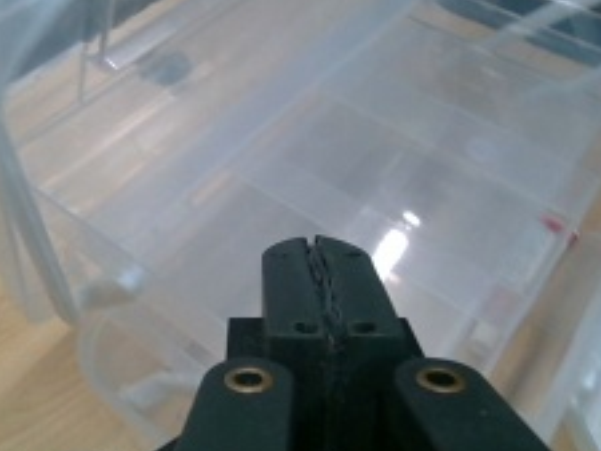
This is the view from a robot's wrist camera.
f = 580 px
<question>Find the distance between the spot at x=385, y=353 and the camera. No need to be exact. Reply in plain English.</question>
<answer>The z-distance from the camera to the spot at x=385, y=353 is 8 cm.</answer>
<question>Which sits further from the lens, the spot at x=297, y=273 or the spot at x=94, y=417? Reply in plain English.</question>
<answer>Of the pair the spot at x=94, y=417 and the spot at x=297, y=273, the one farther out is the spot at x=94, y=417.</answer>
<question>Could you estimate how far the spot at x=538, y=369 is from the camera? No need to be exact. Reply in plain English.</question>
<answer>From where the picture was taken, the spot at x=538, y=369 is about 36 cm away.</answer>
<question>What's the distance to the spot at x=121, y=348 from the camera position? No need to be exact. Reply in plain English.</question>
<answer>The scene depth at the spot at x=121, y=348 is 35 cm.</answer>
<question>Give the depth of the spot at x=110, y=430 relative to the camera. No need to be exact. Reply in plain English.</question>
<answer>The distance from the camera to the spot at x=110, y=430 is 32 cm.</answer>
